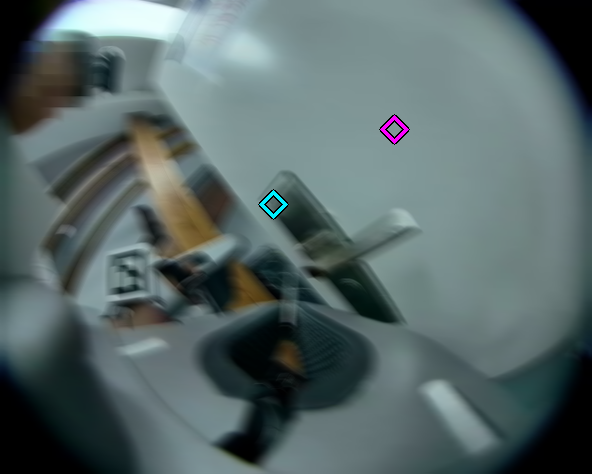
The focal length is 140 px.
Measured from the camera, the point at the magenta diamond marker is 109 millimeters away.
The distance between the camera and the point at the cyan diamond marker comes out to 223 millimeters.
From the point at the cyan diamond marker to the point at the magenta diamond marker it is 192 millimeters.
